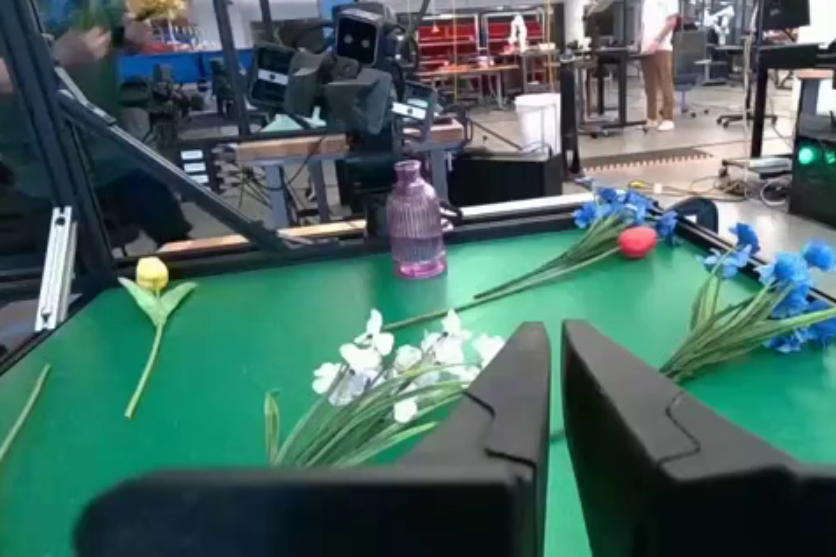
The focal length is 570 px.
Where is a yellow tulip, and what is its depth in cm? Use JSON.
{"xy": [151, 276], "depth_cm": 67.0}
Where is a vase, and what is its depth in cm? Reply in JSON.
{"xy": [413, 215], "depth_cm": 64.4}
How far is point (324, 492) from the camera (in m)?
0.034
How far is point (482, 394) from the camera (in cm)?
7.4
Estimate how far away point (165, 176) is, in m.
0.689
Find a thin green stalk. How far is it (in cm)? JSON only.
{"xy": [550, 276], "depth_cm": 63.2}
